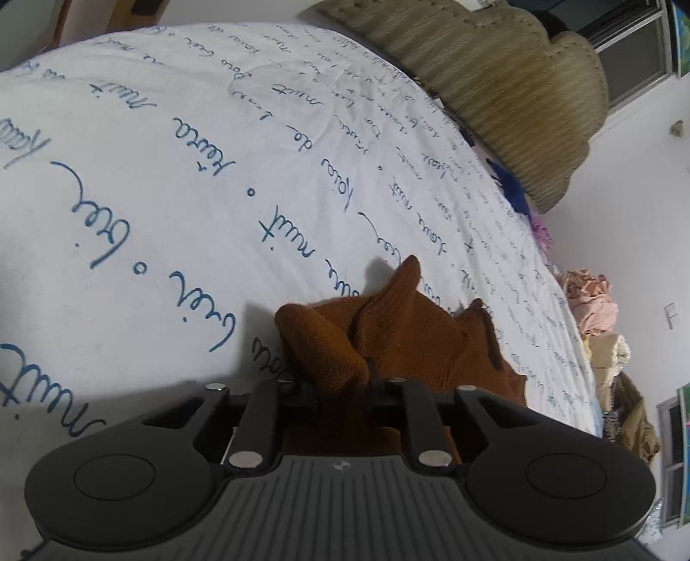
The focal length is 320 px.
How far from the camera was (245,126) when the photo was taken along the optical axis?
0.169 meters

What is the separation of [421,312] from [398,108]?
0.311m

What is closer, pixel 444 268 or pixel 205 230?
pixel 205 230

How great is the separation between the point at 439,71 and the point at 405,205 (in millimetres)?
979

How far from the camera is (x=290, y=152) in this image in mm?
189

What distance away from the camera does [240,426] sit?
2.82 inches

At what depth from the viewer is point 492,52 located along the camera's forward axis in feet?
2.726

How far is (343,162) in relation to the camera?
230 mm

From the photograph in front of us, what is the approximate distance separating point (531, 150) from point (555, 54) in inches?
24.46

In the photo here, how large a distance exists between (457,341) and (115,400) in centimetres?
23.2

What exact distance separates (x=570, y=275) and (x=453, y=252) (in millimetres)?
1202

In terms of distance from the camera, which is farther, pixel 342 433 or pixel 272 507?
pixel 342 433

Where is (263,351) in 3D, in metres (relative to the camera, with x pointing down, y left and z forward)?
(0.029, 0.035, 0.140)

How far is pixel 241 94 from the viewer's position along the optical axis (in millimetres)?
183

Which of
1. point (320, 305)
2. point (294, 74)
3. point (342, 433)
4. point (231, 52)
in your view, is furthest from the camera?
point (294, 74)

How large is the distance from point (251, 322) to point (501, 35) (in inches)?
48.72

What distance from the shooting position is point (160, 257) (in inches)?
4.60

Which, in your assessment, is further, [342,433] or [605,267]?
[605,267]

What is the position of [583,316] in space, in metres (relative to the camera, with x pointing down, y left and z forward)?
(0.105, -0.856, 0.902)

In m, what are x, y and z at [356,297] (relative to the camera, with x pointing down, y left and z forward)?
(0.006, -0.009, 0.185)

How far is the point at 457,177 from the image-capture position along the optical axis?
449mm

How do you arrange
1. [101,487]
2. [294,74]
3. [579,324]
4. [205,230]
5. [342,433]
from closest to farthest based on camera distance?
[101,487]
[342,433]
[205,230]
[294,74]
[579,324]

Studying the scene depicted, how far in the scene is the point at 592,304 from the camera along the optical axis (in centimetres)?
93.0
